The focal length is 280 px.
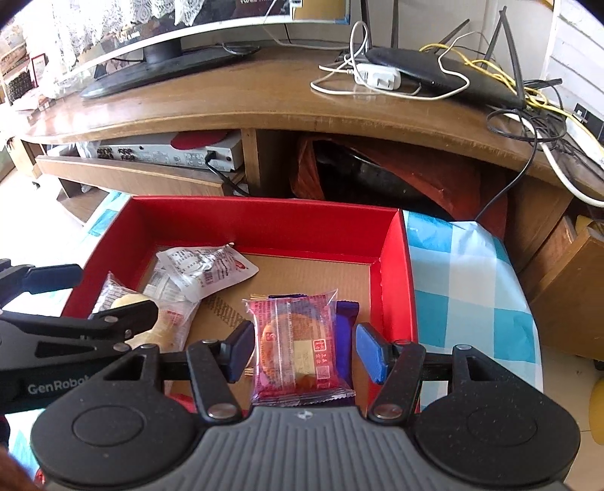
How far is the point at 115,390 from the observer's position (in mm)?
54

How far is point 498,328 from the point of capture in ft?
0.74

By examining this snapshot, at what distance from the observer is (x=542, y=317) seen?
0.930 ft

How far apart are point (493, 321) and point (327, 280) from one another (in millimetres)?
176

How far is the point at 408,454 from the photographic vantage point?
0.04m

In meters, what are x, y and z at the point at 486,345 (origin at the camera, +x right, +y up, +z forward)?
(0.172, -0.078, 0.218)

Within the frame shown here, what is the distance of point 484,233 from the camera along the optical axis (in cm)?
27.1

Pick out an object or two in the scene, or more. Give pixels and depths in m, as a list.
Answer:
- red box [264,227]: 0.268 m
- brown cardboard floor [302,272]: 0.277 m
- blue-and-white checked cloth [468,272]: 0.264 m
- pink packet [298,340]: 0.189 m
- purple wrapper [345,332]: 0.216 m

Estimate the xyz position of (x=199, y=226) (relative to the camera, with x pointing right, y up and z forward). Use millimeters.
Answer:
(-109, 37, 275)

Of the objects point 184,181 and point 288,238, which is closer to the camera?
point 288,238

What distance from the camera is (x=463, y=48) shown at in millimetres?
371

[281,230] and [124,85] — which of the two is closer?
[281,230]

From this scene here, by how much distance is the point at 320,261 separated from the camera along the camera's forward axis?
0.28 meters

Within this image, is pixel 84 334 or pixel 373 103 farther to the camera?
pixel 373 103

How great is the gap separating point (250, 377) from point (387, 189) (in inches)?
11.61

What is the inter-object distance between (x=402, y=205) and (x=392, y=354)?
1.052ft

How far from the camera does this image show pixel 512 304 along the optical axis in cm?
23.4
